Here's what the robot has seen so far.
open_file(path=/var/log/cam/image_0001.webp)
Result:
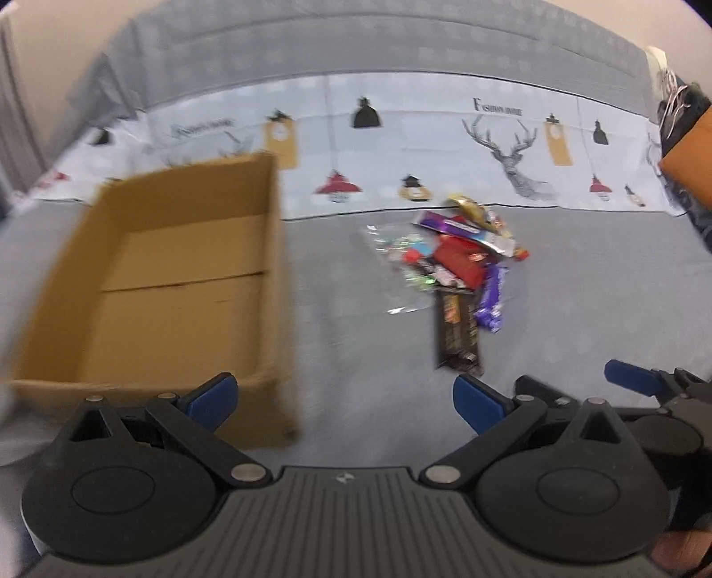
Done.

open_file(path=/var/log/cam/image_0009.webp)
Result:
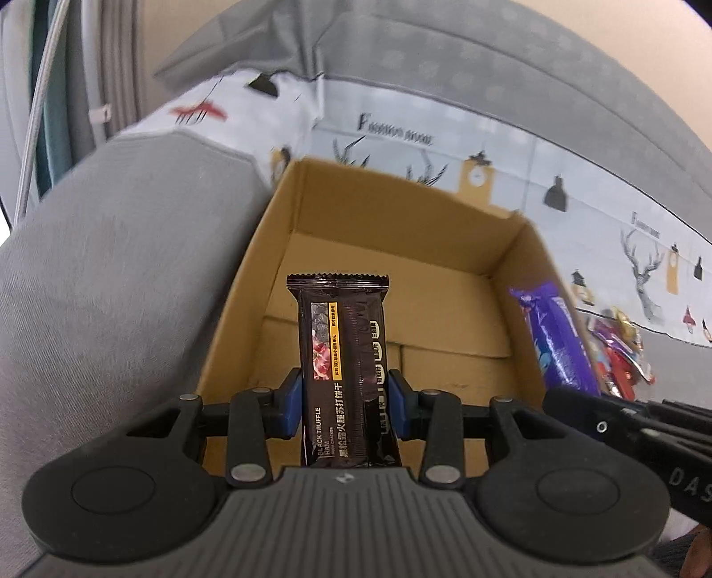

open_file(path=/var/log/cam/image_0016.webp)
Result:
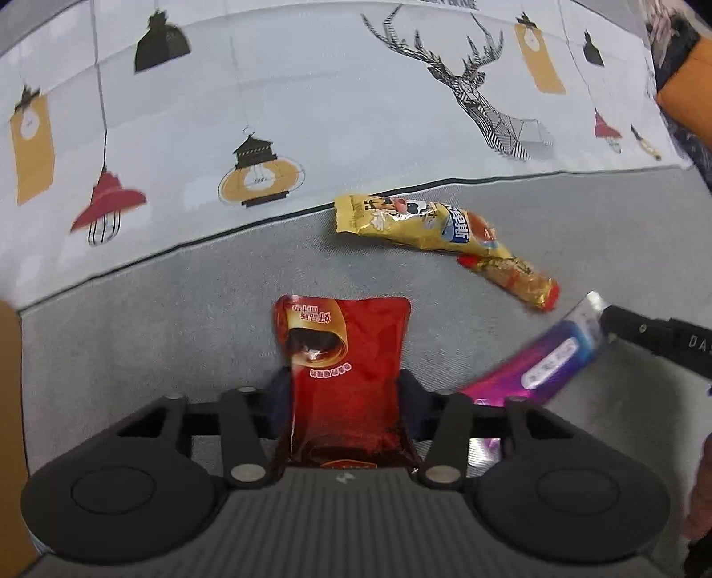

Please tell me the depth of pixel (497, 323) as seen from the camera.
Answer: 19.0 centimetres.
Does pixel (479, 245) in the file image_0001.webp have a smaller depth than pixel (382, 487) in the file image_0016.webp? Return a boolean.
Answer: False
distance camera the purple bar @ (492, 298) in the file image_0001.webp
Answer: 40.4 centimetres.
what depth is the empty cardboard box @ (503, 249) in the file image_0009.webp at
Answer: 38.4 centimetres.
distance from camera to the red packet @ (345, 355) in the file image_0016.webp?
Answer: 14.9 centimetres.
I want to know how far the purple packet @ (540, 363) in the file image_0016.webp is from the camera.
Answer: 16.8 centimetres.
